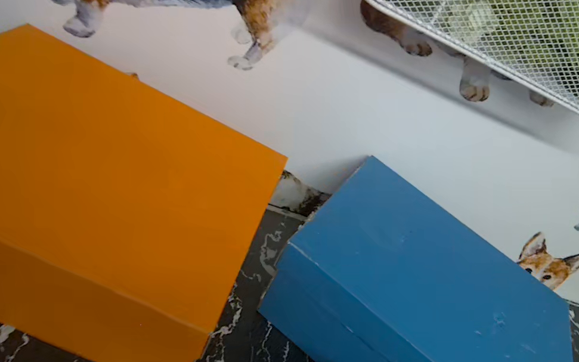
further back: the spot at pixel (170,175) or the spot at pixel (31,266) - the spot at pixel (170,175)
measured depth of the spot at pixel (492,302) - 45.0 centimeters
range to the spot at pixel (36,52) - 46.6 centimeters
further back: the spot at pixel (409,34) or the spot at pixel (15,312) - the spot at pixel (409,34)
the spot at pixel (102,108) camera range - 44.2 centimeters
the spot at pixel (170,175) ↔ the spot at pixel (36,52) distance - 20.5 centimeters
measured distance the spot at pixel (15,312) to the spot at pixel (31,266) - 7.9 centimeters
